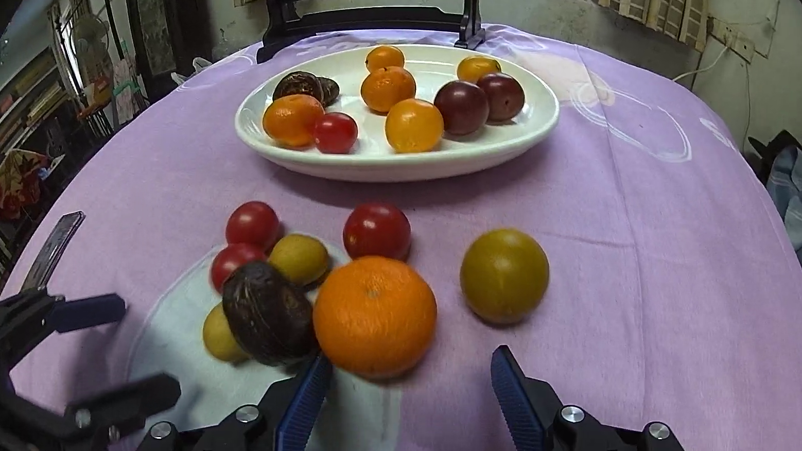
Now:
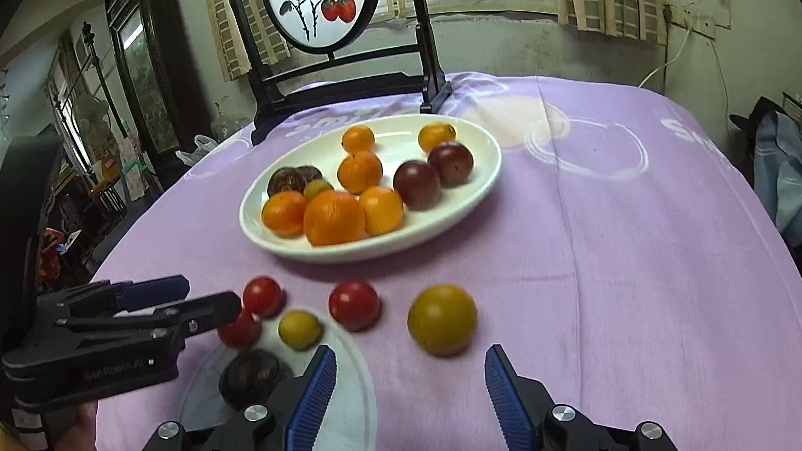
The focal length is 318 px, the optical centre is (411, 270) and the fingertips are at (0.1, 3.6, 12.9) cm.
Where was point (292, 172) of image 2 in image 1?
[306, 78]
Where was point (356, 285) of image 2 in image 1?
[385, 210]
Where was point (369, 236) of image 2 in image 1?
[400, 153]
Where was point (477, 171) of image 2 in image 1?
[524, 114]
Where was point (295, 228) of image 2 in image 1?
[303, 138]
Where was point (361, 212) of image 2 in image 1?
[392, 126]
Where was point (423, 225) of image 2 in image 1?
[467, 153]
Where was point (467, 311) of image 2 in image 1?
[539, 268]
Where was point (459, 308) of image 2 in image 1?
[530, 263]
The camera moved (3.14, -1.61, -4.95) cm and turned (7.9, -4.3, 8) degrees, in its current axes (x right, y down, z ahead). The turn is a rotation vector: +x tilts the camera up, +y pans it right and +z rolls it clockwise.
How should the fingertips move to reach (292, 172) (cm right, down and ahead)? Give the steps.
In image 1: (306, 78)
Lens distortion: too large to triangulate
Depth ≈ 28.5 cm
Right of the camera ≈ -11.6 cm
Down from the camera ≈ -9.6 cm
Offset = (right, down, depth) - fingertips = (-11.6, -9.6, 28.5) - (0.1, 3.6, 12.9) = (-11.7, -13.2, 15.6) cm
Between the fingers? no
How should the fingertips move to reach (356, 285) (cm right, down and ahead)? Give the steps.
In image 1: (385, 210)
Lens distortion: small
Corrected for the turn = (385, 210) rotated by (-7.9, 4.3, -8) degrees = (404, 257)
Disparity in x = 404 - 356 = 48 px
Pixels from centre = 404 - 411 = -7 px
Depth = (focal length · move right - pixels from centre · move ahead) / disparity = (318 · 3.14 - (-7) · (-4.95)) / 48 = (998.52 - 34.65) / 48 = 963.87 / 48 = 20.1 cm
Right of the camera = (x - centre x) · depth / focal length = (356 - 411) · 20.1 / 318 = -3.5 cm
Down from the camera = (y - centre y) · depth / focal length = (285 - 270) · 20.1 / 318 = 0.9 cm
Offset = (right, down, depth) - fingertips = (-3.5, 0.9, 20.1) - (0.1, 3.6, 12.9) = (-3.6, -2.7, 7.2) cm
Between the fingers? no
